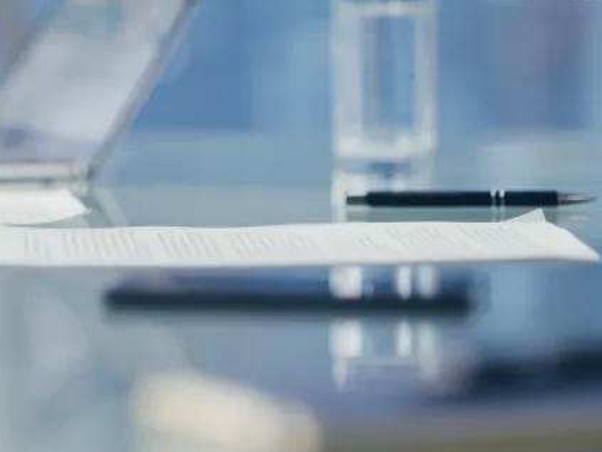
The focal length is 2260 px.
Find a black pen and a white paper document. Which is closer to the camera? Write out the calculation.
Black pen: pixel (466, 199), depth ≈ 119.1 cm
White paper document: pixel (291, 243), depth ≈ 105.7 cm
Depths: 105.7 < 119.1
Closer to the camera: white paper document
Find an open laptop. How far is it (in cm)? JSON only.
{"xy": [87, 55], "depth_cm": 142.8}
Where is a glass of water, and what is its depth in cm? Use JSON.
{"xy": [384, 68], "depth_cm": 141.9}
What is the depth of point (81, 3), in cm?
146.5
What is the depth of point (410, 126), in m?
1.428
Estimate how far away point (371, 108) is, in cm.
142.0
